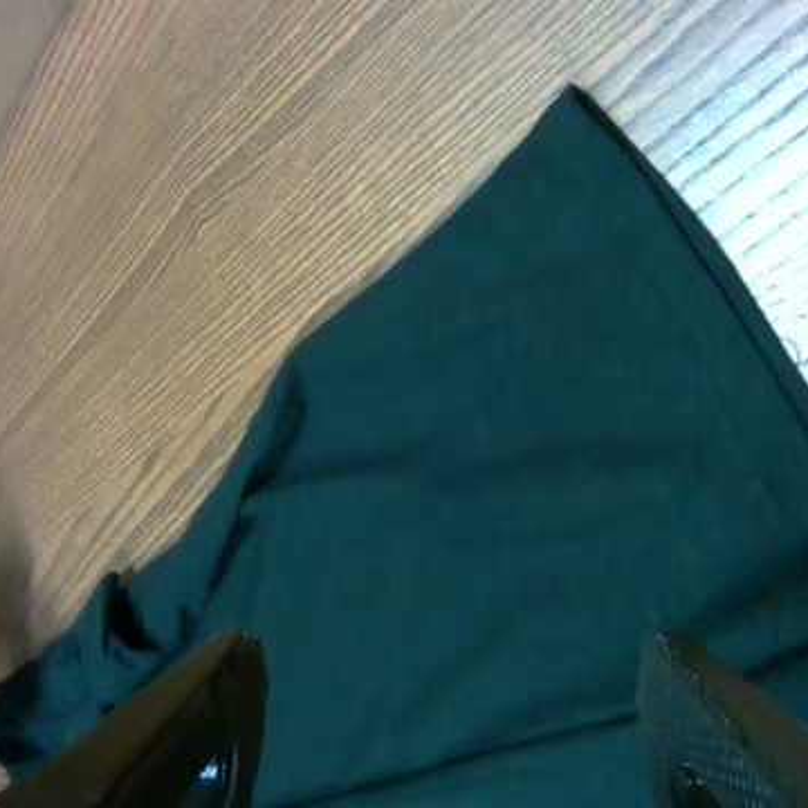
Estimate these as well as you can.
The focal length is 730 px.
how far in front of the tool tip is the fabric at column 542, row 481, along the approach -> 18.8 cm
Right or left: which way to slide the gripper toward the fabric at column 542, row 481? -> right
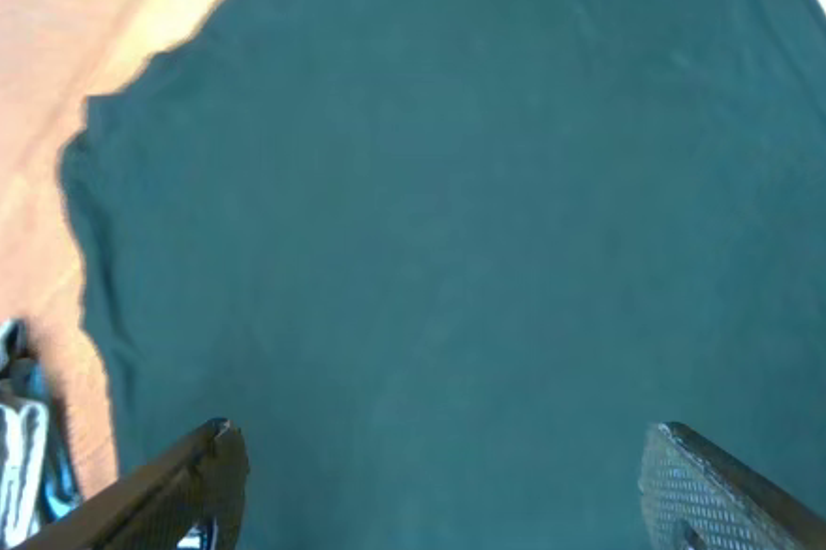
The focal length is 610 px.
how far in front of the tool tip is the dark fabric at column 508, row 206, along the approach -> 24.3 cm
Right or left: which way to slide the gripper toward the dark fabric at column 508, row 206? -> right
